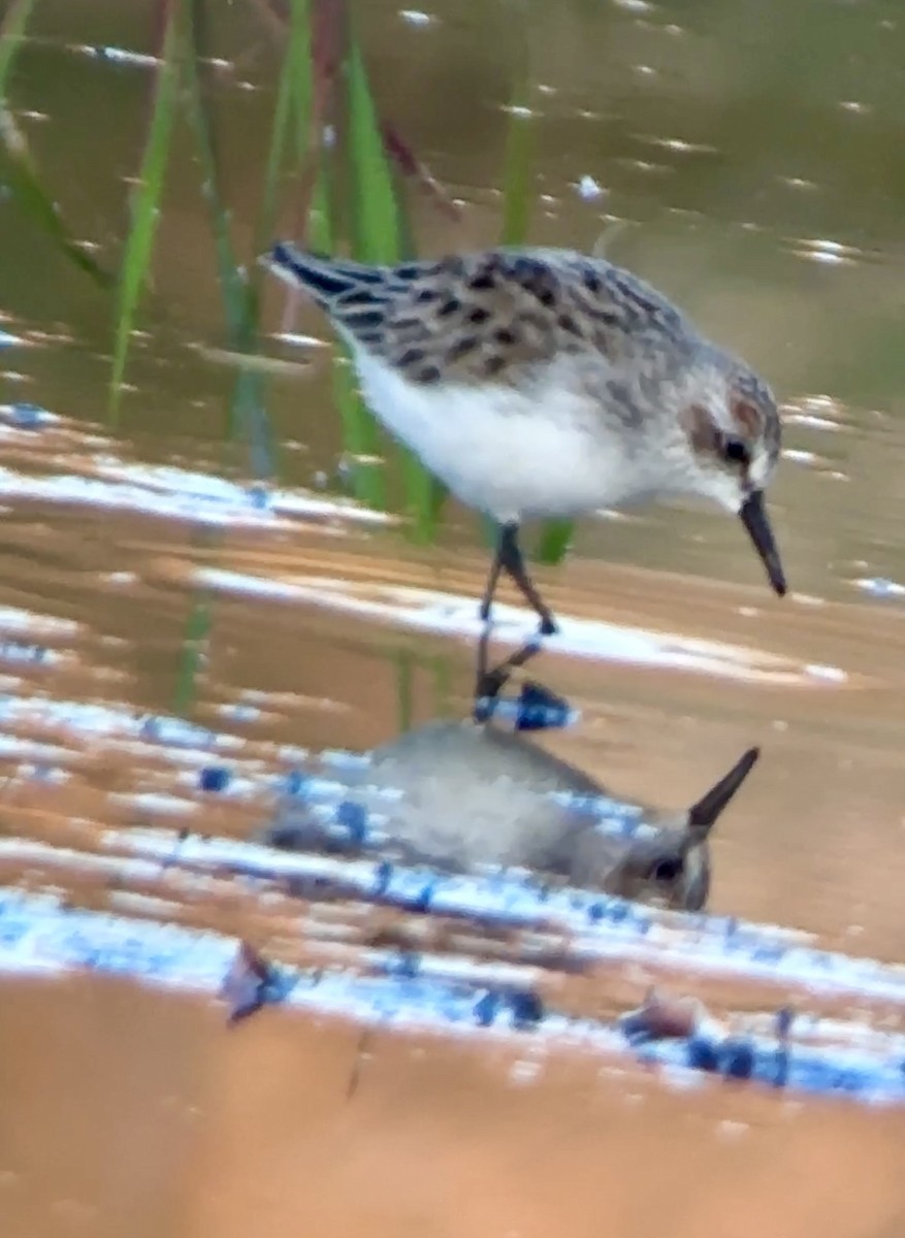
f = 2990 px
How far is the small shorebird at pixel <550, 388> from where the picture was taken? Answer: Estimated at 60 centimeters.
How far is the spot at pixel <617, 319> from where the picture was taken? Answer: Estimated at 61 centimeters.
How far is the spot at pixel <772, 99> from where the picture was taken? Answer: Estimated at 79 centimeters.
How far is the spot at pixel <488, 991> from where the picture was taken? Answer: Estimated at 45 centimeters.
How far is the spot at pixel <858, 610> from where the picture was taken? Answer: Estimated at 59 centimeters.
